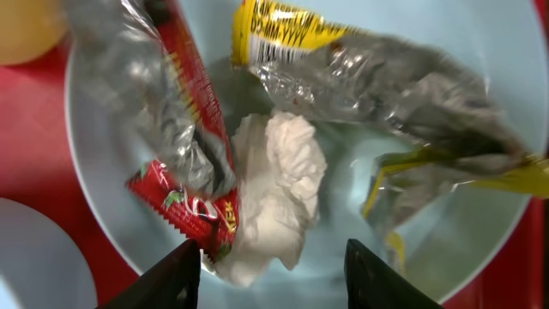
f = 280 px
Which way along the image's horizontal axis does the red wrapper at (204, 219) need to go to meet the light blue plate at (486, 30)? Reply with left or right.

right

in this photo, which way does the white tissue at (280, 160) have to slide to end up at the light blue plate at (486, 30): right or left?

right

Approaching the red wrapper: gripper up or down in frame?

up

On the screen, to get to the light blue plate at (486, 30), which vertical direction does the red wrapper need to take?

up

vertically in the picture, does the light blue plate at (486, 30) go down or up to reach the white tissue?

down

